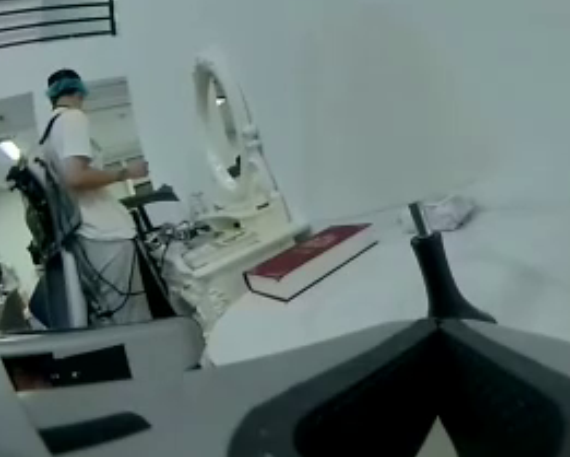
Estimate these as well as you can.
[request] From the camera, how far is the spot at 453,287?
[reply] around 0.333 m
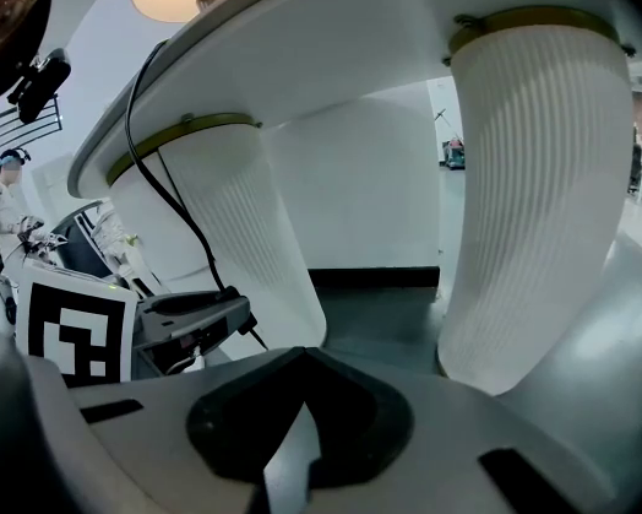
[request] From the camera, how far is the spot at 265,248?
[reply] around 0.401 m
